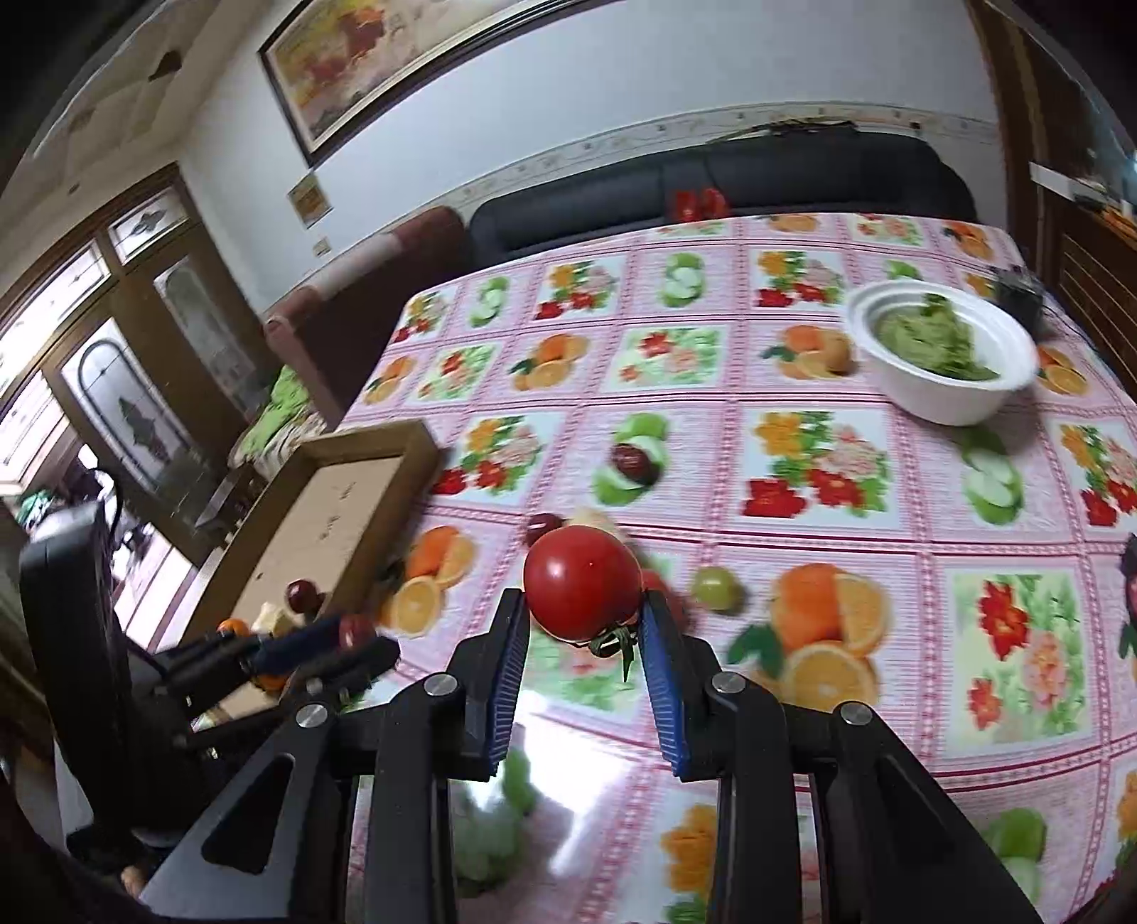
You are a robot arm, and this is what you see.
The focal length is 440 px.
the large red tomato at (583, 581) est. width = 0.031 m.
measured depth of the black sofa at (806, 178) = 0.944 m.
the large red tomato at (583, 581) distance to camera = 0.109 m.
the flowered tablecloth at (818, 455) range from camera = 0.245 m.
